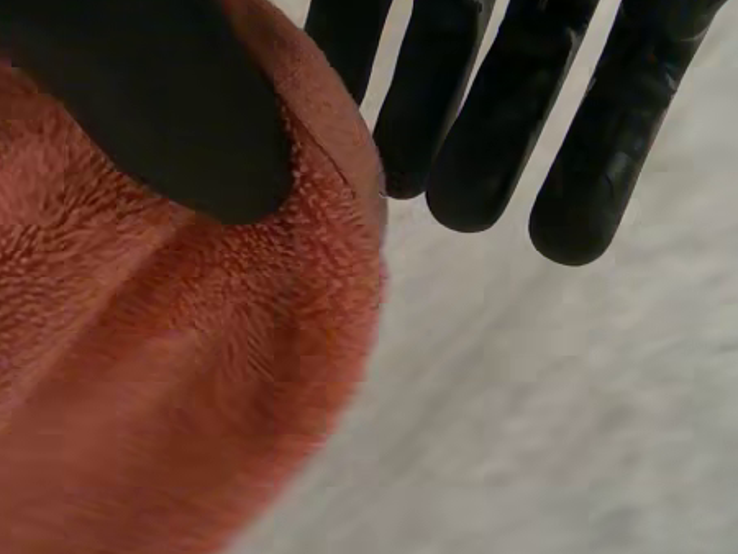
> Is the surface at 578,522 at a shallower depth than the surface at 499,240? Yes or no?
Yes.
> How far does the camera sit from the surface at 574,353?
The scene depth at the surface at 574,353 is 591mm.
> How much is the distance from the surface at 456,474 to the surface at 574,353?
As the crow flies, the surface at 456,474 to the surface at 574,353 is 153mm.
